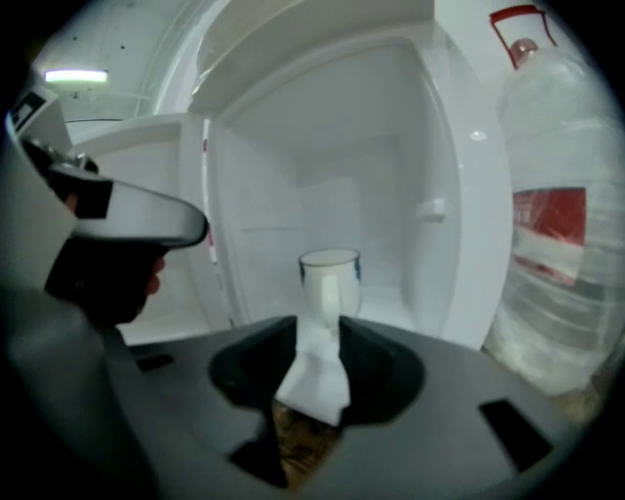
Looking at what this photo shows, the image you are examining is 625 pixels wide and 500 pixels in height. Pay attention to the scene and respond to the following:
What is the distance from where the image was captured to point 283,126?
180mm

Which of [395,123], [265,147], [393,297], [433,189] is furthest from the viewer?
[393,297]

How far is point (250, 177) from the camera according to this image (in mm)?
192

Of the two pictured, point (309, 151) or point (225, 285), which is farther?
point (309, 151)

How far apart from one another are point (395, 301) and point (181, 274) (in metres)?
0.346

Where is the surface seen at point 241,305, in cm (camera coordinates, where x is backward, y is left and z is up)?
(-18.6, 10.4, -8.4)

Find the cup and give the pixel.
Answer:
(330, 275)

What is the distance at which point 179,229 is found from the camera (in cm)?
6.4

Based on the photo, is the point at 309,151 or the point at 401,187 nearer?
the point at 401,187

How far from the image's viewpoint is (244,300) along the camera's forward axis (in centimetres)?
18.9

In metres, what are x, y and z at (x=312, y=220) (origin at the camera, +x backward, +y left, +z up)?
(-0.286, 0.004, 0.051)

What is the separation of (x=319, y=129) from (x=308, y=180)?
0.319 ft

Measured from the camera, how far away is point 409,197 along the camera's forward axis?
19.3 centimetres

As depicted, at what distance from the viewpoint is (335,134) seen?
0.685 feet

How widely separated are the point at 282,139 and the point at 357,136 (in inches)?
4.97

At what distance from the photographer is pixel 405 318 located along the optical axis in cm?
19.0

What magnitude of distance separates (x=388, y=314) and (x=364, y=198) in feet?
0.637

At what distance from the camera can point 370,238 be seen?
242mm
